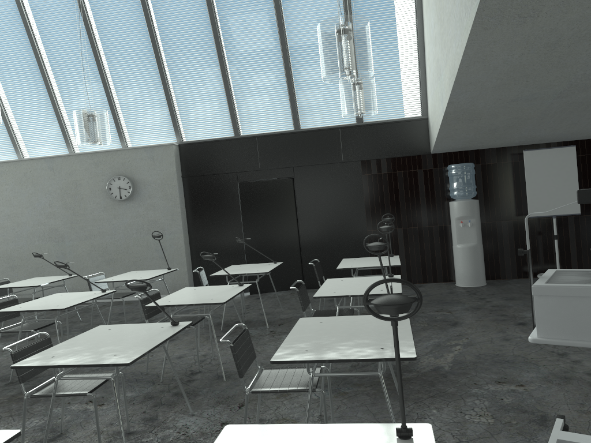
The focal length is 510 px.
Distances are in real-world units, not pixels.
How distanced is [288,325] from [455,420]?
2962mm

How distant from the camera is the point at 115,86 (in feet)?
27.2

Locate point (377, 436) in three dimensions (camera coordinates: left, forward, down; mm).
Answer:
(-263, 1636, 687)

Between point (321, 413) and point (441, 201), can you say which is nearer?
point (321, 413)

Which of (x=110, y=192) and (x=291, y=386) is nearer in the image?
(x=291, y=386)

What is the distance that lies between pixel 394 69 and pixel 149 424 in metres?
6.01

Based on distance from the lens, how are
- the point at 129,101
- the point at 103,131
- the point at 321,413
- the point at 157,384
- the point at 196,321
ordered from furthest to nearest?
the point at 129,101
the point at 103,131
the point at 196,321
the point at 157,384
the point at 321,413

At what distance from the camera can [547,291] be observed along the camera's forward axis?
240cm

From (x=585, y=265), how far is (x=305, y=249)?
4.16 m

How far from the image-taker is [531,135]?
7.02 metres

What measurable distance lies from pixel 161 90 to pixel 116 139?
1.21 meters

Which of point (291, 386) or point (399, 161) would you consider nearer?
point (291, 386)

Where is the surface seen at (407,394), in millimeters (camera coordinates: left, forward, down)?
(-793, 3633, 1227)

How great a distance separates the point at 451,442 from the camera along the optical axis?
9.51 ft

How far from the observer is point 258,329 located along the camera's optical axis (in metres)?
5.88

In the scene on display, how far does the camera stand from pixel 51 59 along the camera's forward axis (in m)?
8.22

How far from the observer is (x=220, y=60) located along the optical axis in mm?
7869

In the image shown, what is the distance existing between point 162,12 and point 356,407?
21.7 ft

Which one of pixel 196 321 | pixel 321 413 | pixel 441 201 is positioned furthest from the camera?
pixel 441 201

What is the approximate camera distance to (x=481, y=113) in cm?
595

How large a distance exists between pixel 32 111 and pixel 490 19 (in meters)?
7.65

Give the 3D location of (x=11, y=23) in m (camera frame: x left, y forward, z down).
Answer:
(4.48, 8.07, -3.12)

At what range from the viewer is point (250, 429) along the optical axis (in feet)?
5.78
